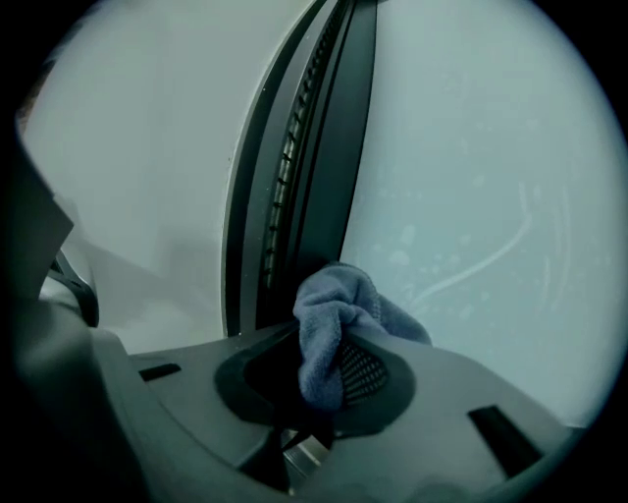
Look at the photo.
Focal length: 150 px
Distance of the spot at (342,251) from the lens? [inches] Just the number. 6.1
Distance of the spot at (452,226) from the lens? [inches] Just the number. 3.3
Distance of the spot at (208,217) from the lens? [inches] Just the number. 5.6
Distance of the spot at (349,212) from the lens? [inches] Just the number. 5.8
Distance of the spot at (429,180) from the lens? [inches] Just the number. 3.7
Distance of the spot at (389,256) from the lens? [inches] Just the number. 4.7
